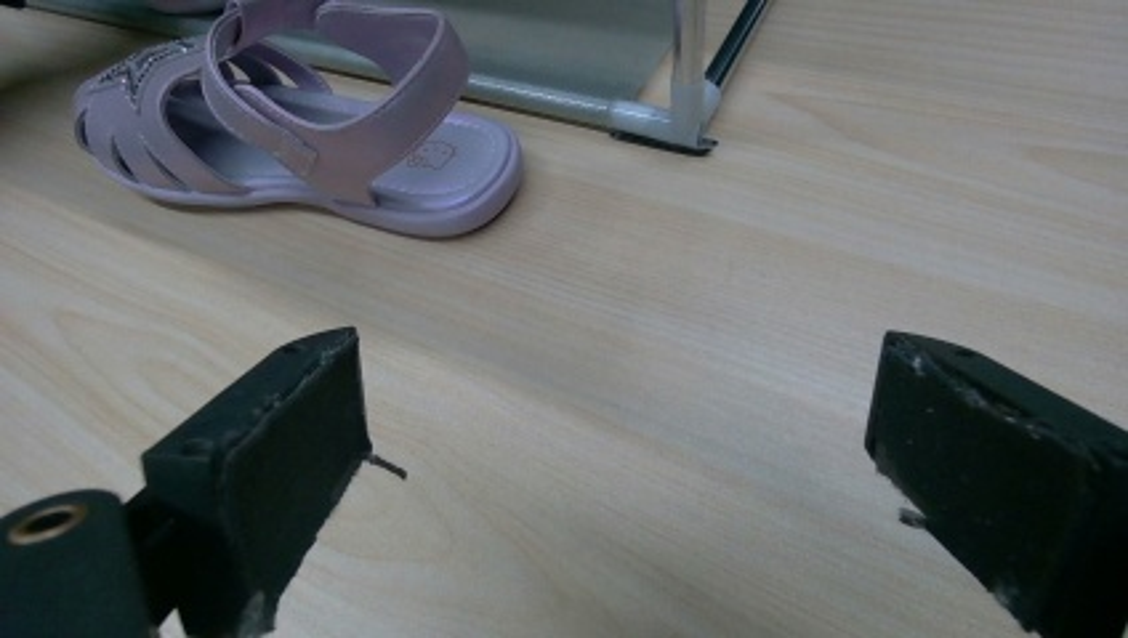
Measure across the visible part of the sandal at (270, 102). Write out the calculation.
True span: about 15.6 cm
Opposite edges: (91, 79), (510, 134)
Span in pixels = sqrt((510 - 91)^2 + (134 - 79)^2) = 423 px
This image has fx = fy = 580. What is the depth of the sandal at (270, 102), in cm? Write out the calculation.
Depth = focal length * true span / span in pixels = 580 * 15.6 / 423 = 21.4 cm
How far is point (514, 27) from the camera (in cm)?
26.9
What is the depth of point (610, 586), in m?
0.133
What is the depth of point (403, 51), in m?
0.199
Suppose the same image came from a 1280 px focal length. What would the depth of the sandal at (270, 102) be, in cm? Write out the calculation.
Depth = focal length * true span / span in pixels = 1280 * 15.6 / 423 = 47.2 cm
